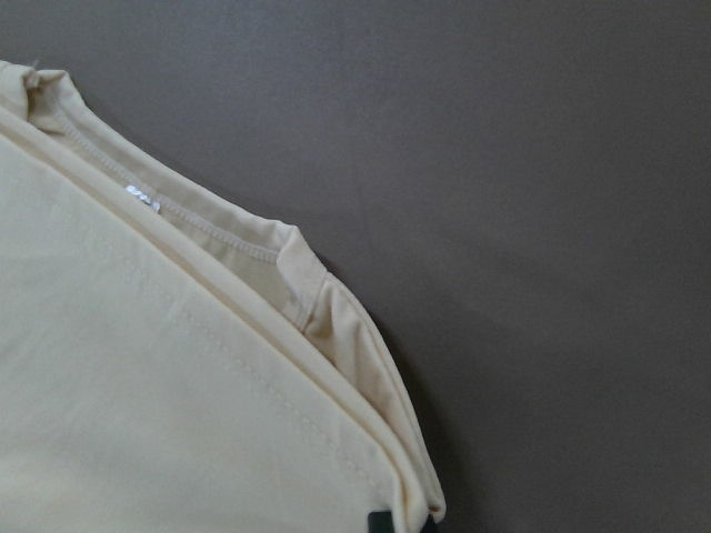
quick q: the small white label at pixel (144,201) under 6.2 inches from the cam?
Answer:
nope
Tell which is farther away: the point at (620,103) or the point at (7,92).
Answer:
The more distant is the point at (7,92).
Given the point at (42,90) and the point at (501,254), return the one farther from the camera.
Answer:
My answer is the point at (42,90).
